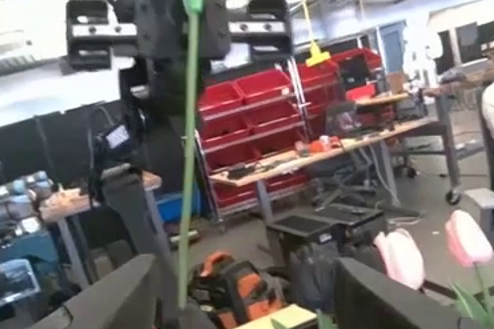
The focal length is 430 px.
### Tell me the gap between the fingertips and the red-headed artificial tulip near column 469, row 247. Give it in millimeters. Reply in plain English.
Something like 321 millimeters.

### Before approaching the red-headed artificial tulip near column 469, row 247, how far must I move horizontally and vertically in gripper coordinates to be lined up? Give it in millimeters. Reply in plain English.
The gripper should go 207 millimeters right and 107 millimeters down.

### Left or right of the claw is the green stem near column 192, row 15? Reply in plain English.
Left, judging by the image.

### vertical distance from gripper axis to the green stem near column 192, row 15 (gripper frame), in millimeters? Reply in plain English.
I'd say 69 millimeters up.

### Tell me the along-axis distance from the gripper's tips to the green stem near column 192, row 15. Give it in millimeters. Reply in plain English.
212 millimeters or so.

